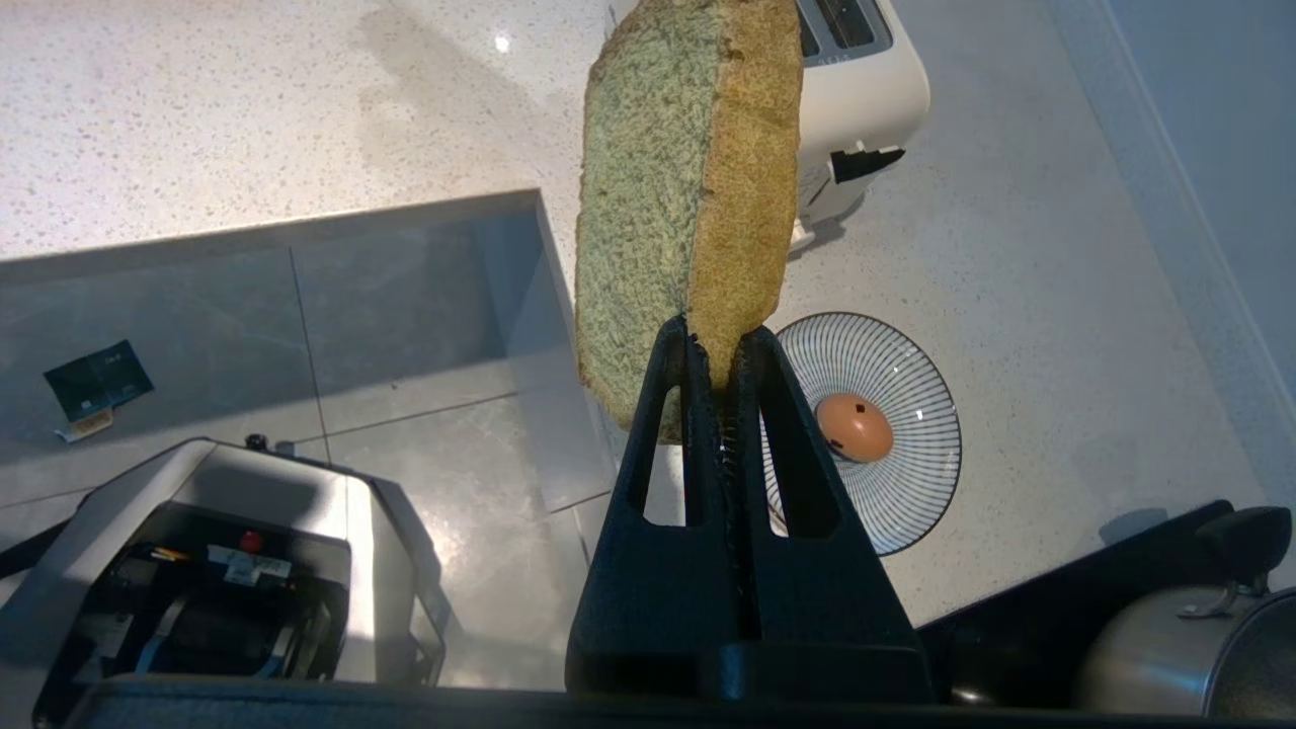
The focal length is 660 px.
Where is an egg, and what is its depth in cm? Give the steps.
Position in the image: (853, 426)
Edges: (839, 394), (872, 461)
Size in the image = √((872 − 839)² + (461 − 394)²) = 75 px
Real size ≈ 5.3 cm
Depth = focal length × real size ÷ size in the image = 660 × 5.3 ÷ 75 = 46.6 cm
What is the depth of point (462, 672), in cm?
117.8
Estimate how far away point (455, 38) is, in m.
0.51
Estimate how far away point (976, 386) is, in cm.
55.6
